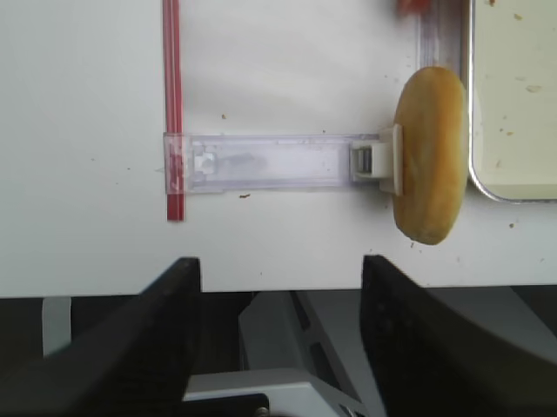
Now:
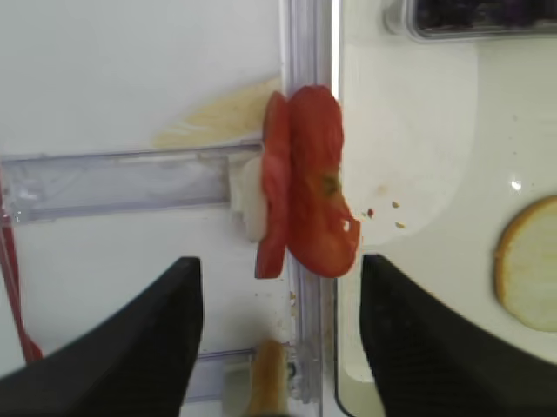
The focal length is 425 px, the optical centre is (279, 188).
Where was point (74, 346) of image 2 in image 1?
on the gripper
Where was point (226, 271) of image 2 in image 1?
[360, 47]
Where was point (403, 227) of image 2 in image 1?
[520, 18]
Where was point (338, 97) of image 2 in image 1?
out of view
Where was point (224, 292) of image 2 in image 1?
[356, 69]
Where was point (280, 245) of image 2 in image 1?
out of view
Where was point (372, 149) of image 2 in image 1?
out of view
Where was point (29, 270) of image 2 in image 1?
[186, 25]
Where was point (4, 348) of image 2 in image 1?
[146, 106]
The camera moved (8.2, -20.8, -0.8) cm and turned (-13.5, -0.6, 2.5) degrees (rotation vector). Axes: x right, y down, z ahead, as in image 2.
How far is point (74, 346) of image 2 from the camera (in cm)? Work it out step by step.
Same point in image 1: it moves with the camera, so can't triangulate
Depth by eye ≈ 7.4 cm
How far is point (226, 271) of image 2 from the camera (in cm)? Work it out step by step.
Same point in image 1: (360, 47)
Lens distortion: small
With the camera's turn undone = (360, 47) rotated by (13.5, 0.6, -2.5) degrees = (365, -81)
Shift in y = -81 − 271 = -352 px
Pixels from centre = -81 − 188 = -269 px
Depth = (focal length × move down − pixels from centre × move ahead) ÷ shift = (425 × (-20.8) − (-269) × (-0.8)) ÷ (-352) = (-8840 − 215.2) ÷ (-352) = -9055.2 ÷ (-352) = 25.7 cm
